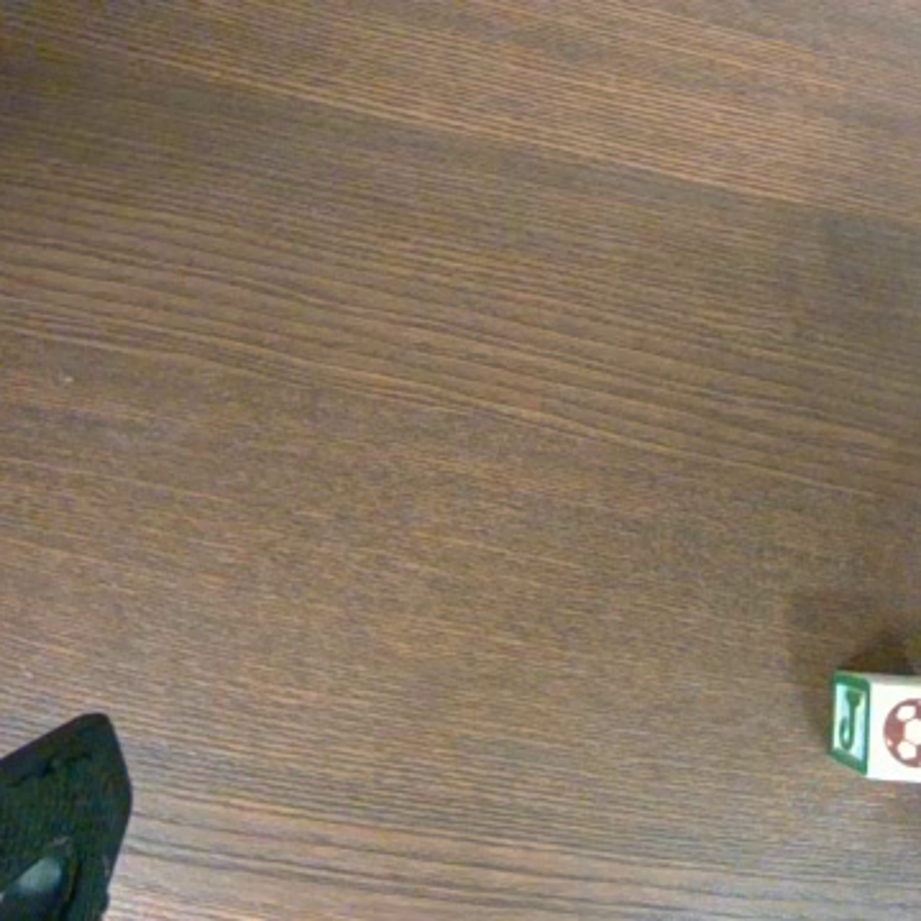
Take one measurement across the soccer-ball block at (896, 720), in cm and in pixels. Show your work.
Actual size ≈ 3.1 cm
Endpoints: (891, 777), (900, 675)
Apparent size = √((900 - 891)² + (777 - 675)²) = 102 px
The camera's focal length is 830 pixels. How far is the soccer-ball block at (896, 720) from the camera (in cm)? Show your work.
Depth = focal length × actual size / apparent size = 830 × 3.1 / 102 = 25.2 cm
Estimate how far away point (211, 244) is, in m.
0.300
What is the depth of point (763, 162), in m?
0.316
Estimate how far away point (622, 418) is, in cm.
29.9
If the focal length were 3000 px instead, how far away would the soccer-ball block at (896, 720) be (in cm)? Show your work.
Depth = focal length × actual size / apparent size = 3000 × 3.1 / 102 = 91.2 cm
